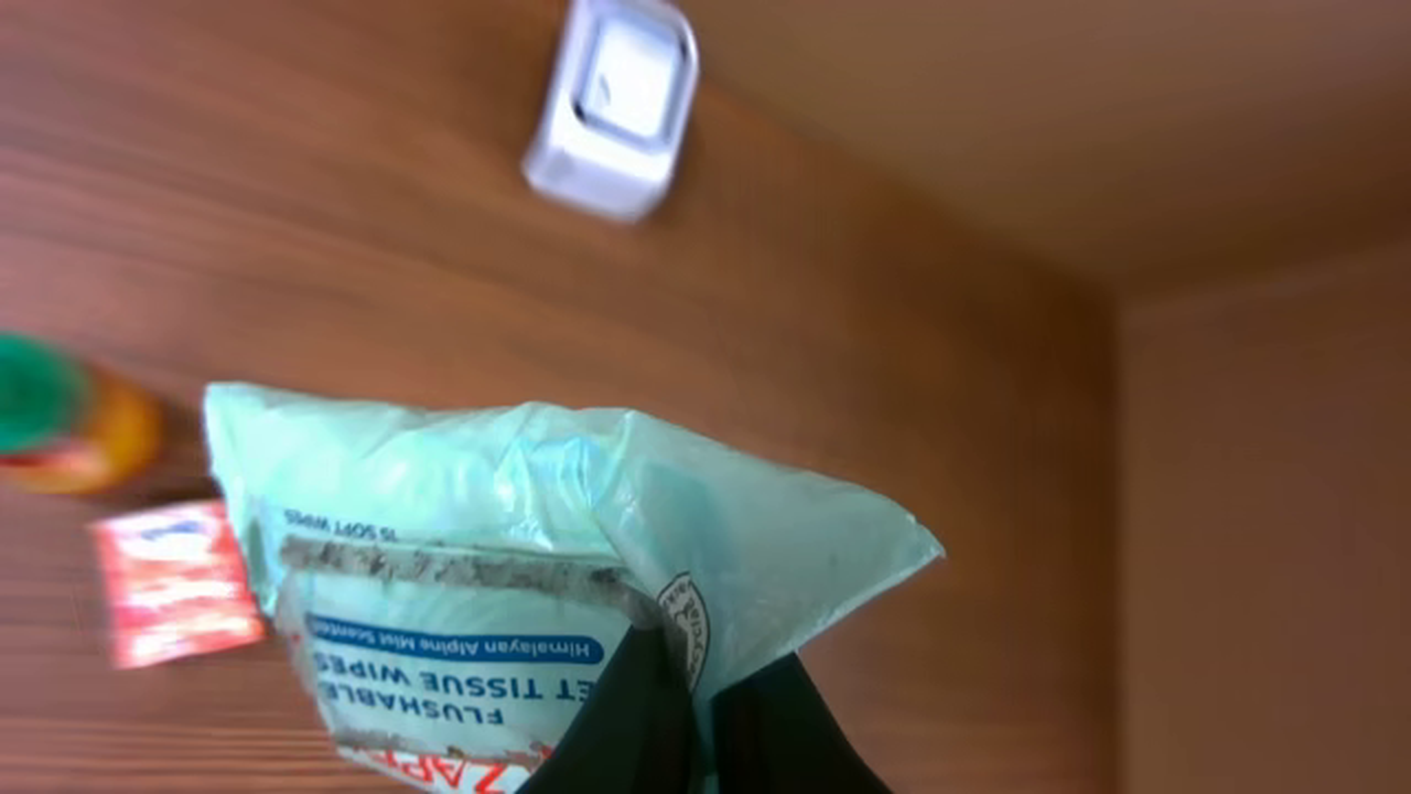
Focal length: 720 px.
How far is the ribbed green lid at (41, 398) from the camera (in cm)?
25.7
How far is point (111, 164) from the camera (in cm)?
37.9
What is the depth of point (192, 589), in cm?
34.7
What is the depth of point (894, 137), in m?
0.648
